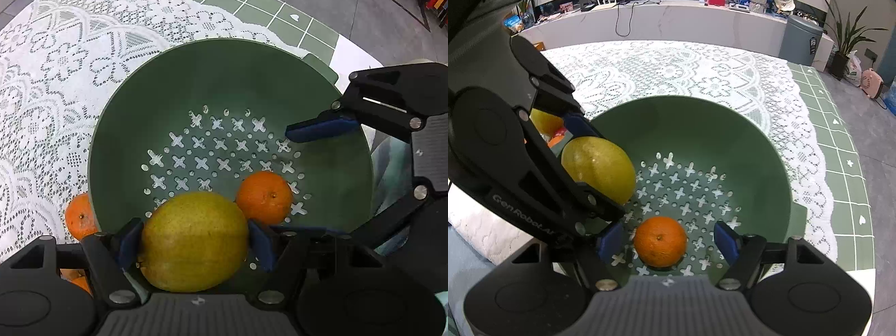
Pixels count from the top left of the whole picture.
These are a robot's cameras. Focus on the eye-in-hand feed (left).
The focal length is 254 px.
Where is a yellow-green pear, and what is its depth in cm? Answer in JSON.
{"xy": [193, 240], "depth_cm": 11.8}
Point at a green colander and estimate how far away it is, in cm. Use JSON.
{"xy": [230, 85], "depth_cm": 21.9}
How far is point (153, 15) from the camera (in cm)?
29.7
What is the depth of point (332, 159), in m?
0.19
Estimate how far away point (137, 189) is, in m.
0.20
